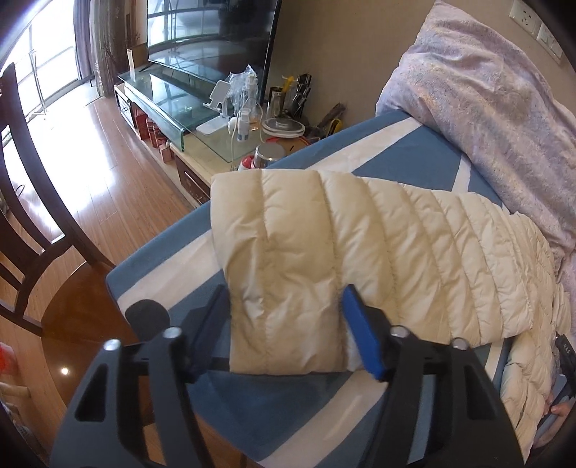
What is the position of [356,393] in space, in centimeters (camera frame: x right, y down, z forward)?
(4.4, 10.0, 10.8)

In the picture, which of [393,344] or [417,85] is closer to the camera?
[393,344]

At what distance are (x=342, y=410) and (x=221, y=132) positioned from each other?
2.420 ft

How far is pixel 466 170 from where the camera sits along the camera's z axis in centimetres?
29.5

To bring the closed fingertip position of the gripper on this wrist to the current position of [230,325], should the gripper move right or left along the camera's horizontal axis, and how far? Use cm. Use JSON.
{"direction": "left", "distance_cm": 3.0}

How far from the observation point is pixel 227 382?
0.332 feet

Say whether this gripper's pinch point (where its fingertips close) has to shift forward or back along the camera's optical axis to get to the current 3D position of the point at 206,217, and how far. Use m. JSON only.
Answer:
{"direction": "forward", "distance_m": 0.026}

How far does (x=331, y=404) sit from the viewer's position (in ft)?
0.335

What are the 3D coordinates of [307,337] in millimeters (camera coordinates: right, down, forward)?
(11, 54, 108)

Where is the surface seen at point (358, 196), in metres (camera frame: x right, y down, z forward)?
(0.054, -0.029, 0.159)

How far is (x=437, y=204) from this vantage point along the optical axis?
7.43 inches

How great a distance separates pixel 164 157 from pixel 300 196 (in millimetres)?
1082

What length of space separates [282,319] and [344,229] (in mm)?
70

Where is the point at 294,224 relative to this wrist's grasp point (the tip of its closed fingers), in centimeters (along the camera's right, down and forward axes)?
(0.5, -4.1, 0.4)

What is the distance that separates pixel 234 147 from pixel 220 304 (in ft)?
1.978

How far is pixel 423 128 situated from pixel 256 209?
0.395 m

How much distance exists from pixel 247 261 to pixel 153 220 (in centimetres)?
103.1

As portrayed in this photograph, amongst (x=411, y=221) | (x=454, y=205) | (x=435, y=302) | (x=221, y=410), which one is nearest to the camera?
(x=221, y=410)

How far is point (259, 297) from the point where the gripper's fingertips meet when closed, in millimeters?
22

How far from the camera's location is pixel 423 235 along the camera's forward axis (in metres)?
0.160

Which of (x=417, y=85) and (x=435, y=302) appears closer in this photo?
(x=435, y=302)

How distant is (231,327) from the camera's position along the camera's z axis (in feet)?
0.354

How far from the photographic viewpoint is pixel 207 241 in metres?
0.147

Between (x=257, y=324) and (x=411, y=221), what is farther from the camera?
(x=411, y=221)

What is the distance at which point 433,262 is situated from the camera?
0.150 meters

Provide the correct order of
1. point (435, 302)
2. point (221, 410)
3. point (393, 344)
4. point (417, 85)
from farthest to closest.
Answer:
1. point (417, 85)
2. point (435, 302)
3. point (221, 410)
4. point (393, 344)

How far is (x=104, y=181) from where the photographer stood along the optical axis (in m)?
0.996
